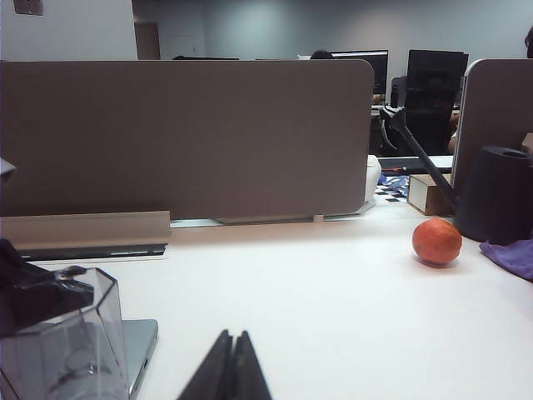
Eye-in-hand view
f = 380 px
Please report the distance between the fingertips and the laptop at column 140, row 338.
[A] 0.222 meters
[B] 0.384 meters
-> B
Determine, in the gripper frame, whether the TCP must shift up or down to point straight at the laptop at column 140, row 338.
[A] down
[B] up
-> A
